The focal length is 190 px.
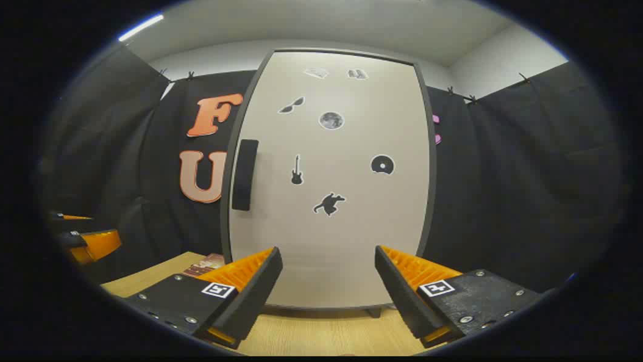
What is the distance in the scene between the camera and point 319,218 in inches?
12.79

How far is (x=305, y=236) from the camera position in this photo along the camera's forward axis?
1.063ft

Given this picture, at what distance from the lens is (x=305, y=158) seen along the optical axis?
1.079ft

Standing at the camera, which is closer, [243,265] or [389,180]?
[243,265]

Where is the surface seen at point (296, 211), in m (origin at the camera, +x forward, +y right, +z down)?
(0.326, -0.045, 0.062)

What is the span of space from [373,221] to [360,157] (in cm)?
13.6

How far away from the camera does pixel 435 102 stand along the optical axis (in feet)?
2.536

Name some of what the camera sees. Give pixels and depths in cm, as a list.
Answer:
- dark vertical handle (244, 174): 32.0 cm
- tall cabinet (331, 194): 32.6 cm

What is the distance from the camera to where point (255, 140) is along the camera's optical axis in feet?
1.066

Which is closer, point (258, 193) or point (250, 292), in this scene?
point (250, 292)

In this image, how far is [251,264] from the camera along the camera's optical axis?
4.53 inches

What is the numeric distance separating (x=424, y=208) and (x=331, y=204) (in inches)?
7.31

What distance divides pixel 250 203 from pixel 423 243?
1.176ft

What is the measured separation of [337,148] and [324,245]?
8.02 inches

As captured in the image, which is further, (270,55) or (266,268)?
(270,55)

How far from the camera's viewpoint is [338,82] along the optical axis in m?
0.335

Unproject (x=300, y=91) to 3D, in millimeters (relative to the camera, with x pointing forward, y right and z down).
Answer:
(335, -45, -208)

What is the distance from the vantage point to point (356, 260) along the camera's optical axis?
320 mm
